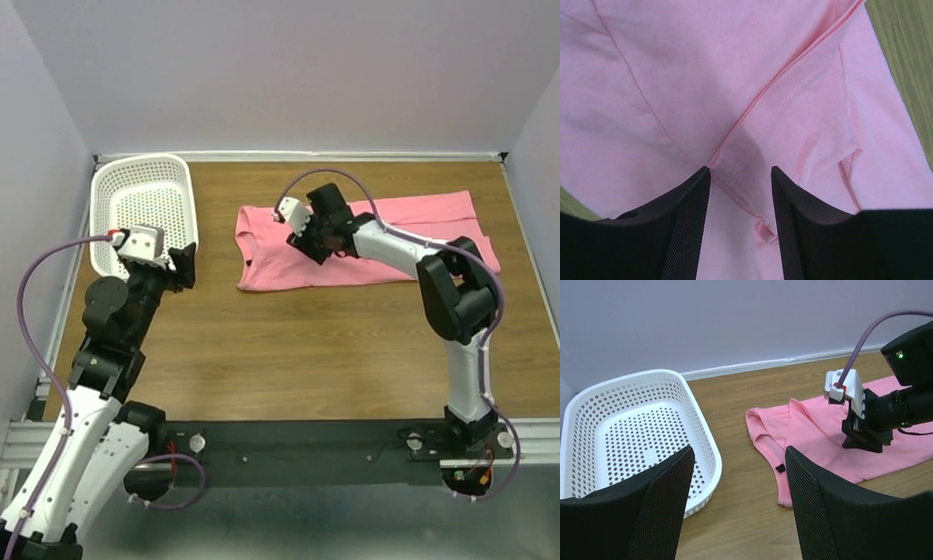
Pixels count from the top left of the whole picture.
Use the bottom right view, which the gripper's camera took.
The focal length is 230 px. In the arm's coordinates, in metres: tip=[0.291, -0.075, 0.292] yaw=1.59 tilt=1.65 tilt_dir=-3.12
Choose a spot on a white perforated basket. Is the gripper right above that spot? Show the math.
White perforated basket: at (706, 436)
Where the gripper would land: (744, 557)
Gap right in the picture: about -0.069 m
Gap up in the picture: about 0.172 m
Picture right, in the arm's axes = (cos(yaw), sin(yaw)) = (cos(1.59), sin(1.59)) = (-0.019, 1.000)
Picture up, in the arm's axes = (-sin(yaw), cos(yaw)) = (-1.000, -0.019)
Move = gap right * picture right + gap up * picture up = -0.069 * (-0.019, 1.000) + 0.172 * (-1.000, -0.019) = (-0.171, -0.072) m
Target = tip + move = (0.291, -0.075) + (-0.171, -0.072) = (0.120, -0.147) m
Distance to move = sqrt((-0.171)^2 + (-0.072)^2) = 0.186 m
Lined up (within 0.02 m)? 0.186 >= 0.02, so no
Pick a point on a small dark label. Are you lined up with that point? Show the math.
Small dark label: at (779, 469)
Where the gripper would land: (744, 557)
Gap right in the picture: about 0.068 m
Gap up in the picture: about 0.151 m
Picture right, in the arm's axes = (cos(yaw), sin(yaw)) = (cos(1.59), sin(1.59)) = (-0.019, 1.000)
Picture up, in the arm's axes = (-sin(yaw), cos(yaw)) = (-1.000, -0.019)
Move = gap right * picture right + gap up * picture up = 0.068 * (-0.019, 1.000) + 0.151 * (-1.000, -0.019) = (-0.152, 0.065) m
Target = tip + move = (0.291, -0.075) + (-0.152, 0.065) = (0.139, -0.010) m
Distance to move = sqrt((-0.152)^2 + 0.065^2) = 0.165 m
Lined up (within 0.02 m)? 0.165 >= 0.02, so no
